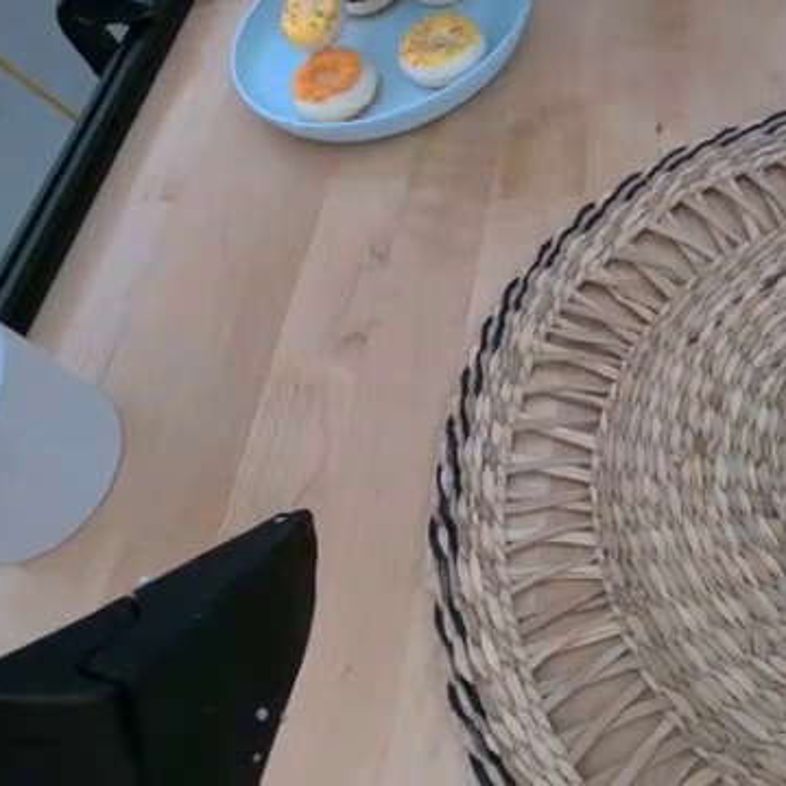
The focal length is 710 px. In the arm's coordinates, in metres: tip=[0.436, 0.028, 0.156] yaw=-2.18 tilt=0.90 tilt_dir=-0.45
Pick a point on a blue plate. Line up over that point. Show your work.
Blue plate: pixel (409, 105)
Spot straight below the gripper: (606, 685)
Offset right in the picture ≈ -0.078 m
Offset up in the picture ≈ 0.285 m
Picture right, in the arm's axes = (cos(yaw), sin(yaw)) = (cos(-2.18), sin(-2.18)) = (-0.572, -0.820)
Picture up, in the arm's axes = (-sin(yaw), cos(yaw)) = (0.820, -0.572)
Move = offset right × picture right + offset up × picture up = -0.078 × (-0.572, -0.820) + 0.285 × (0.820, -0.572) = (0.278, -0.099) m
Goal = tip + move = (0.436, 0.028) + (0.278, -0.099) = (0.714, -0.071) m
Length of the move = √(0.278² + (-0.099)²) = 0.295 m
Lined up already (within 0.02 m)? 0.295 ≥ 0.02, so no
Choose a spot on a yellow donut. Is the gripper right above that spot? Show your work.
Yellow donut: pixel (308, 36)
Spot straight below the gripper: (606, 685)
Offset right in the picture ≈ -0.141 m
Offset up in the picture ≈ 0.356 m
Picture right, in the arm's axes = (cos(yaw), sin(yaw)) = (cos(-2.18), sin(-2.18)) = (-0.572, -0.820)
Picture up, in the arm's axes = (-sin(yaw), cos(yaw)) = (0.820, -0.572)
Move = offset right × picture right + offset up × picture up = -0.141 × (-0.572, -0.820) + 0.356 × (0.820, -0.572) = (0.373, -0.088) m
Goal = tip + move = (0.436, 0.028) + (0.373, -0.088) = (0.809, -0.060) m
Length of the move = √(0.373² + (-0.088)²) = 0.383 m
Lined up (within 0.02 m)? 0.383 ≥ 0.02, so no
